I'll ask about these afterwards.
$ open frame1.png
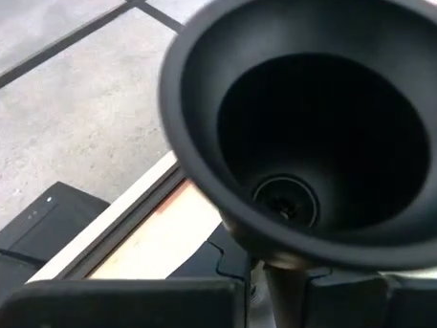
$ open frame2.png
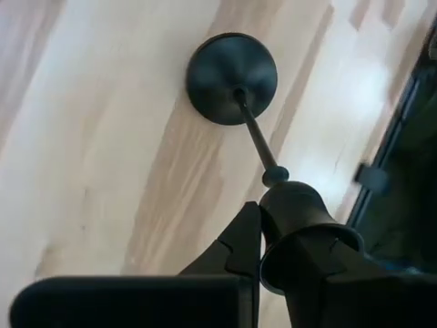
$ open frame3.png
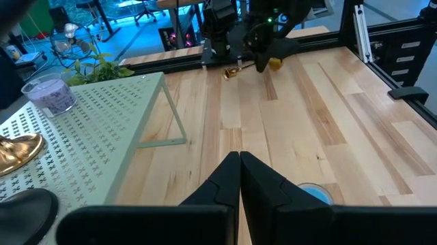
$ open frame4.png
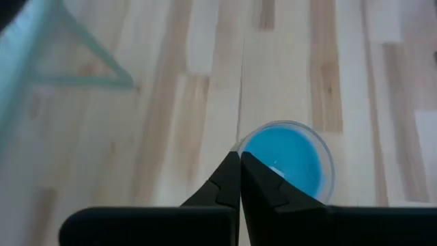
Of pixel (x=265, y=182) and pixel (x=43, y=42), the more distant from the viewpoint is pixel (x=43, y=42).
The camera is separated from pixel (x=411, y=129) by 28.0 cm.
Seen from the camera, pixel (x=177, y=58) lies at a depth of 33.9 cm.
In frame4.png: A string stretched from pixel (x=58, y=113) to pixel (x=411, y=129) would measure 49.0 cm.
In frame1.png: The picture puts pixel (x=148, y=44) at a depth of 190.6 cm.
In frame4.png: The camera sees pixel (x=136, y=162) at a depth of 29.6 cm.
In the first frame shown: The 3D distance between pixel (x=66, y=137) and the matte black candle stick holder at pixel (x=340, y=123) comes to 166.9 cm.
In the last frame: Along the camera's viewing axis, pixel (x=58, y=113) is 32.8 cm out.
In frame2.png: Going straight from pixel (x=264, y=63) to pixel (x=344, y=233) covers 17.6 cm.
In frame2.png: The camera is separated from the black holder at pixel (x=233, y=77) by 22.4 cm.
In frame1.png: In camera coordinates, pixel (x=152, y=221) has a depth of 37.7 cm.
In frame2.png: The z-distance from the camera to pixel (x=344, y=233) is 8.1 cm.
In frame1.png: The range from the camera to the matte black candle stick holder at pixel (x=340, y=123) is 8.8 cm.
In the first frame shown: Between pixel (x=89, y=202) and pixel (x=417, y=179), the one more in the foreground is pixel (x=417, y=179).
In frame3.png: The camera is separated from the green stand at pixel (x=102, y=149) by 24.4 cm.
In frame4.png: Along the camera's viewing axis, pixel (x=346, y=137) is 28.4 cm out.
